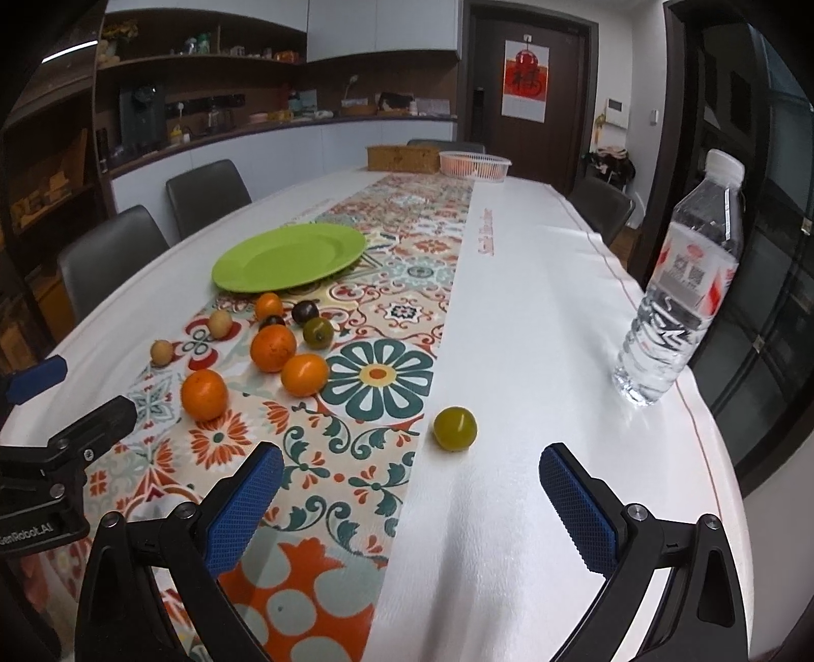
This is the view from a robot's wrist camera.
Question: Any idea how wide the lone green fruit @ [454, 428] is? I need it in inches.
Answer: 1.2 in.

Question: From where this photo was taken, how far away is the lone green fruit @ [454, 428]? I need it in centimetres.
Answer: 19.2 cm.

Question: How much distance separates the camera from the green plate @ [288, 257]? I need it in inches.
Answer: 16.2 in.

